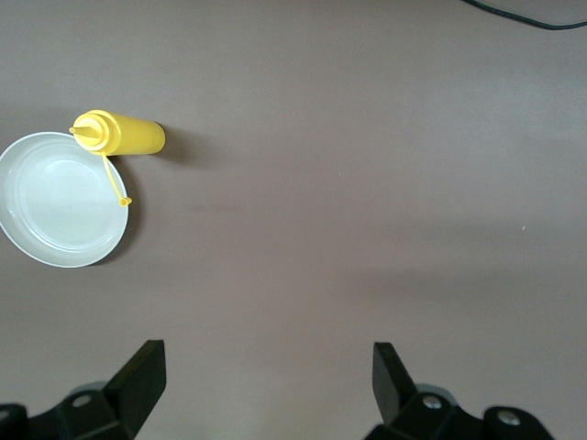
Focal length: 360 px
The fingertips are 374 millimetres off the table.
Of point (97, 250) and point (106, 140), point (106, 140) is higher.
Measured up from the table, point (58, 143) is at 18 millimetres.
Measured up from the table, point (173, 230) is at 0 millimetres.
